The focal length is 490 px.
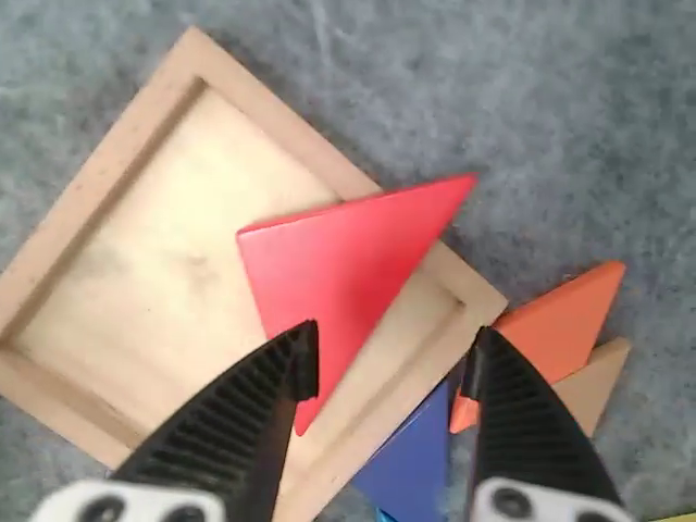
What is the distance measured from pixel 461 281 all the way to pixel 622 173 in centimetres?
6.1

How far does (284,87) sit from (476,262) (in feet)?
0.264

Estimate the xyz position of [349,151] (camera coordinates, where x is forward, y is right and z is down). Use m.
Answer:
(0.151, 0.002, -0.032)

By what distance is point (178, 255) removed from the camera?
156 mm

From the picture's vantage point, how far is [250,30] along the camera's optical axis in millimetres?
143

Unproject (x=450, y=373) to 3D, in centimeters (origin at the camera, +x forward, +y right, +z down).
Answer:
(16.1, 3.5, 3.9)

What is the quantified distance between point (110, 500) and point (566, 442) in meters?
0.074

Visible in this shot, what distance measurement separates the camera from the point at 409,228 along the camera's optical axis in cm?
14.6

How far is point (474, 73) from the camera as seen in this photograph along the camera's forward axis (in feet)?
0.485

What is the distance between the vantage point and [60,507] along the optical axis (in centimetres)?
7.0

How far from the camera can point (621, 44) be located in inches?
5.80

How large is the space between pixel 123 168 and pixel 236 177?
0.031m

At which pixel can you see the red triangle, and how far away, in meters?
(337, 261), 0.148 meters

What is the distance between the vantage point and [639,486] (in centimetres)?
17.7

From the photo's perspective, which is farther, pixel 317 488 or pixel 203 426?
pixel 317 488

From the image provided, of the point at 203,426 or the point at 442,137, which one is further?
the point at 442,137

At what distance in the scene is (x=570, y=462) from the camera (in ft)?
0.270
